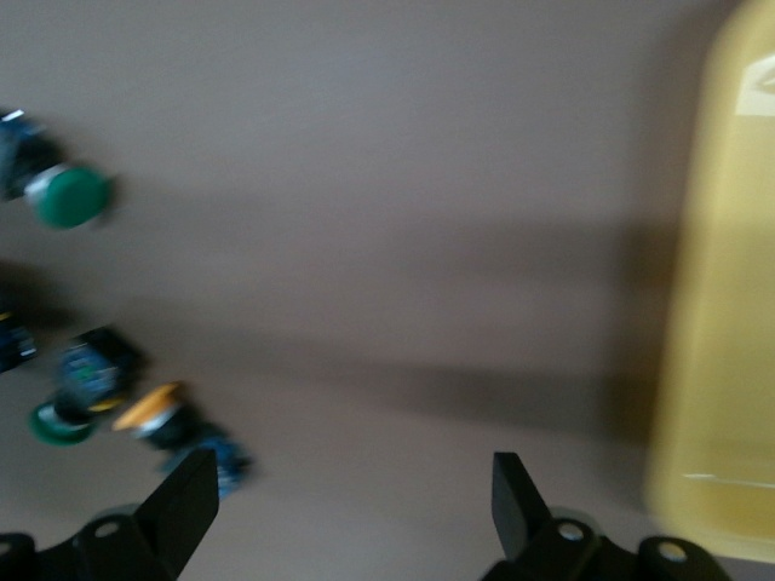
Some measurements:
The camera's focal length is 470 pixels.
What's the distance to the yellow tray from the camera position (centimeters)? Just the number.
24.9

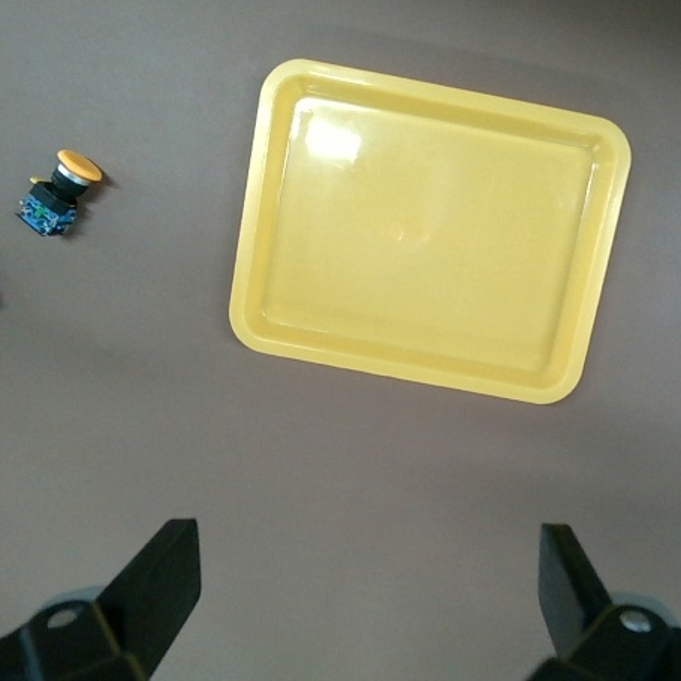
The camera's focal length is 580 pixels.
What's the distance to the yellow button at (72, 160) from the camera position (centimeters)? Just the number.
51.8

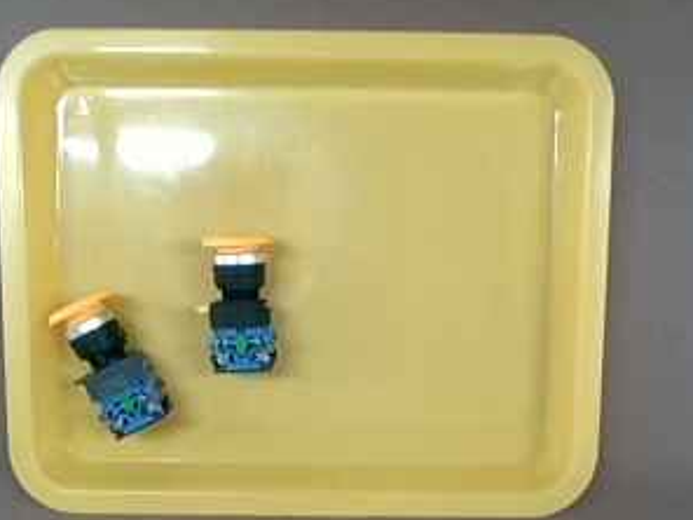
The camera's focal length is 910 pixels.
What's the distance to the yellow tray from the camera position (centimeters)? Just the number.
52.0

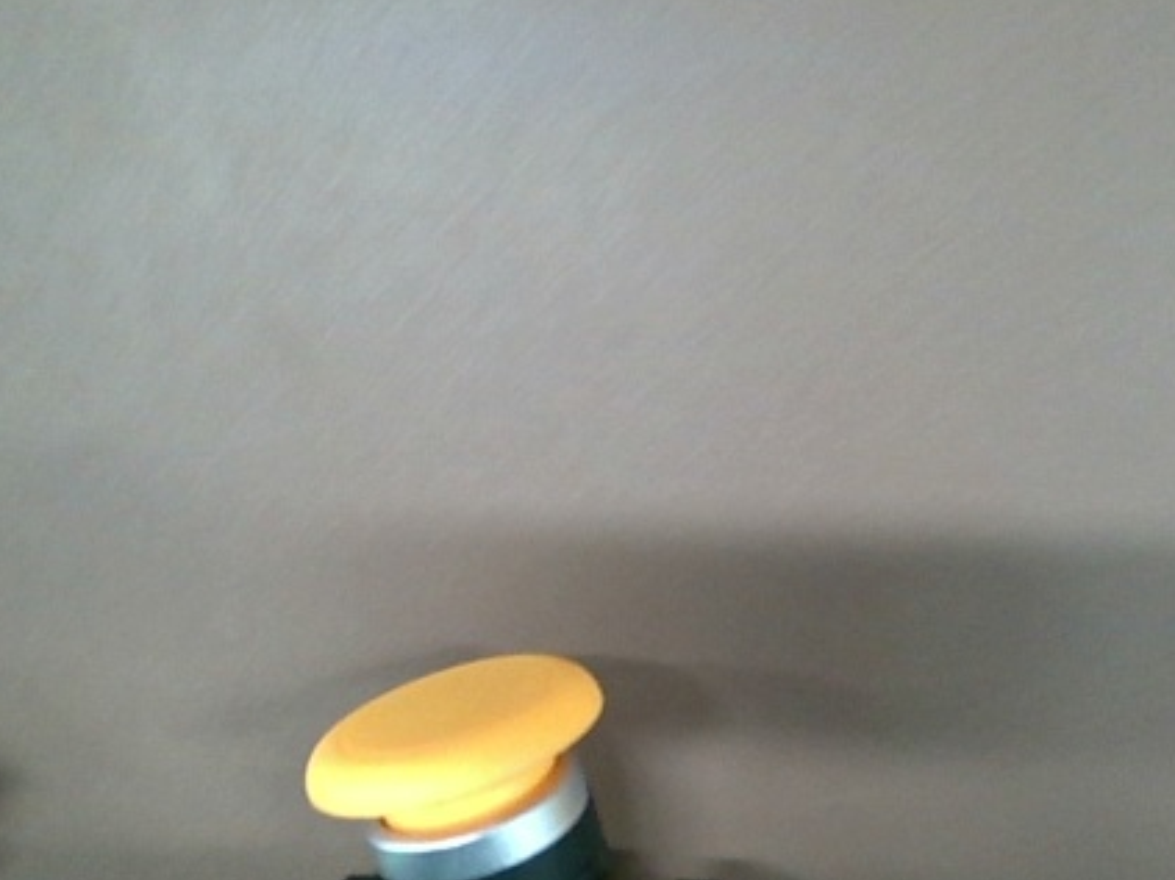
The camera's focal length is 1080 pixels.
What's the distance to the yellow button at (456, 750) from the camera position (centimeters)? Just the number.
13.4

